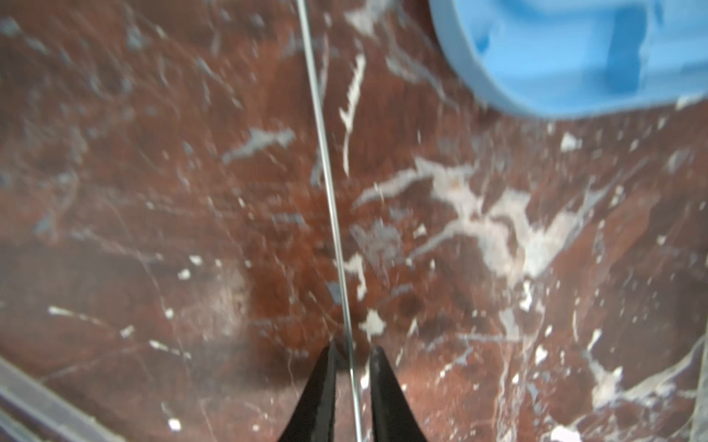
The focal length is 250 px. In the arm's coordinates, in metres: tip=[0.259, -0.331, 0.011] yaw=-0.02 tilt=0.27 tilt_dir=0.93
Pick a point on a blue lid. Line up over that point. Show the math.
Blue lid: at (559, 59)
Spot straight below the gripper: (349, 355)
Gap right in the picture ≈ 0.066 m
Gap up in the picture ≈ 0.099 m
Picture right, in the arm's axes = (cos(yaw), sin(yaw)) = (cos(-0.02), sin(-0.02)) = (1.000, -0.020)
Picture up, in the arm's axes = (-sin(yaw), cos(yaw)) = (0.020, 1.000)
Move = gap right × picture right + gap up × picture up = 0.066 × (1.000, -0.020) + 0.099 × (0.020, 1.000) = (0.068, 0.098) m
Target = tip + move = (0.259, -0.331) + (0.068, 0.098) = (0.327, -0.233) m
Distance to move = √(0.068² + 0.098²) = 0.119 m
Lined up already (within 0.02 m)? 0.119 ≥ 0.02, so no
